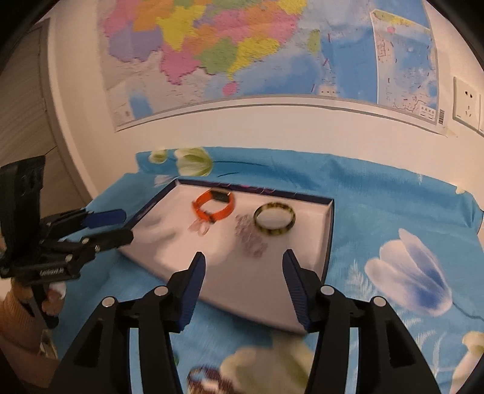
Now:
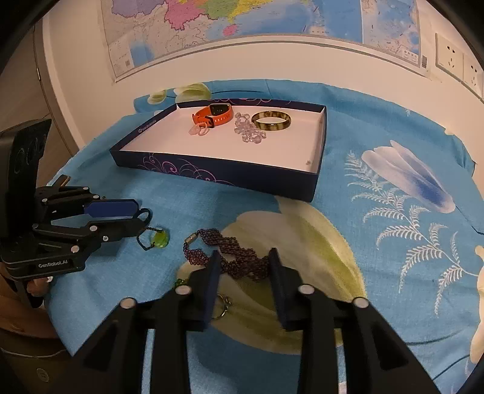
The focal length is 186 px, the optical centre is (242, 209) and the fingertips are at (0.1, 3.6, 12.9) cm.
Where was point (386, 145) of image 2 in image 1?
[393, 238]
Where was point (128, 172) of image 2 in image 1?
[131, 271]
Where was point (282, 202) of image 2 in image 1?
[276, 339]
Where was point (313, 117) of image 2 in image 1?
[320, 209]
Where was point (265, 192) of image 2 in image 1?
[262, 326]
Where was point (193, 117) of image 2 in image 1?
[193, 206]
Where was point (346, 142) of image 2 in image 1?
[351, 247]
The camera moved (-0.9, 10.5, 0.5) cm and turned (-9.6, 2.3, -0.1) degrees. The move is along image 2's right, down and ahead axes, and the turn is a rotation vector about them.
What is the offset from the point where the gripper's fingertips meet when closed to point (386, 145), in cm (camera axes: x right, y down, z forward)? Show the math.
In image 1: (393, 238)
Lens distortion: too large to triangulate
Estimated depth ≈ 20.5 cm
Right of the camera ≈ 21.5 cm
Down from the camera ≈ -9.6 cm
Offset = (right, down, depth) - fingertips = (21.5, -9.6, 20.5) - (0.1, 3.6, 12.9) = (21.4, -13.2, 7.6) cm
Would the fingertips close on that exact spot? no
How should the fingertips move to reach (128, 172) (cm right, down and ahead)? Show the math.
In image 1: (131, 271)
Lens distortion: too large to triangulate
Estimated depth ≈ 22.8 cm
Right of the camera ≈ -16.5 cm
Down from the camera ≈ -5.3 cm
Offset = (right, down, depth) - fingertips = (-16.5, -5.3, 22.8) - (0.1, 3.6, 12.9) = (-16.6, -8.9, 9.9) cm
Would the fingertips close on that exact spot? no
